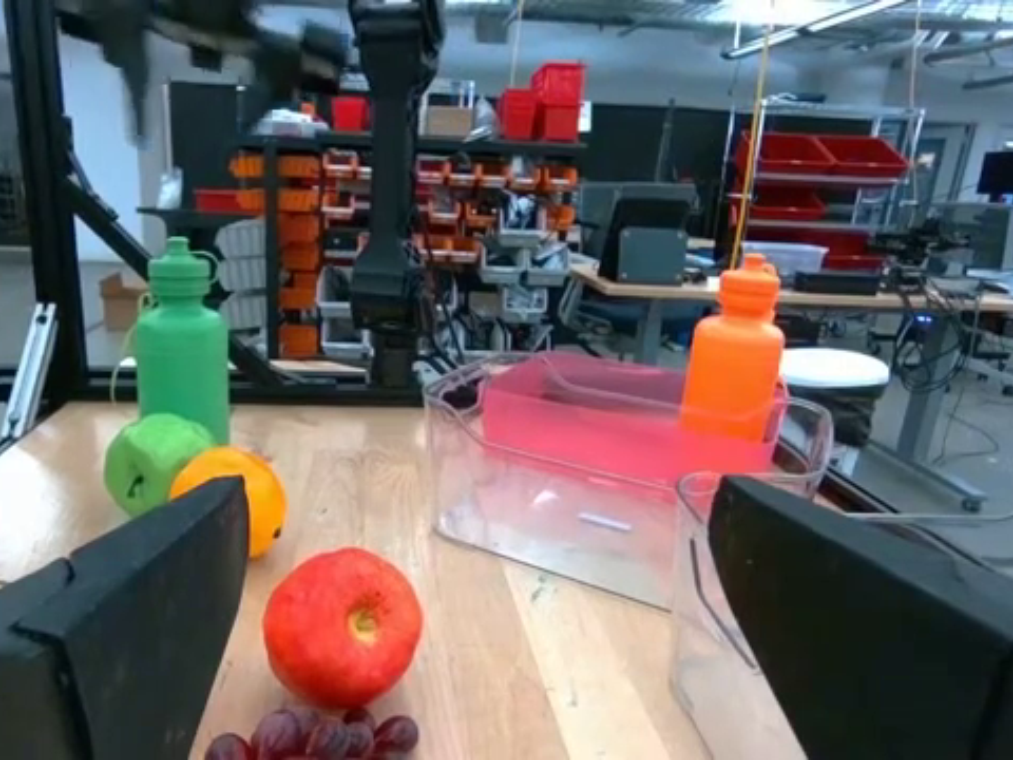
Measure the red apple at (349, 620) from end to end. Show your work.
Actual size: about 7.0 cm
Endpoints: (284, 686), (398, 572)
Size in pixels = sqrt((398 - 284)^2 + (686 - 572)^2) = 161 px
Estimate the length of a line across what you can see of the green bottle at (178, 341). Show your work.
Actual size: about 6.6 cm
Endpoints: (135, 343), (226, 339)
Size in pixels = sqrt((226 - 135)^2 + (343 - 339)^2) = 91 px
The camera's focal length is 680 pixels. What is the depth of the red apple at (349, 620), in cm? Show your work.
Distance from the camera = focal length * actual size / size in pixels = 680 * 7.0 / 161 = 29.6 cm
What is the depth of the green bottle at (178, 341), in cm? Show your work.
Distance from the camera = focal length * actual size / size in pixels = 680 * 6.6 / 91 = 49.3 cm
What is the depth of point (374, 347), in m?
0.784
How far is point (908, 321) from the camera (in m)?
2.933
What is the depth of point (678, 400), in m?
0.675
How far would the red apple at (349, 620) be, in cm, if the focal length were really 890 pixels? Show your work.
Distance from the camera = focal length * actual size / size in pixels = 890 * 7.0 / 161 = 38.7 cm
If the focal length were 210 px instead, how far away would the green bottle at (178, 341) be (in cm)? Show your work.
Distance from the camera = focal length * actual size / size in pixels = 210 * 6.6 / 91 = 15.2 cm
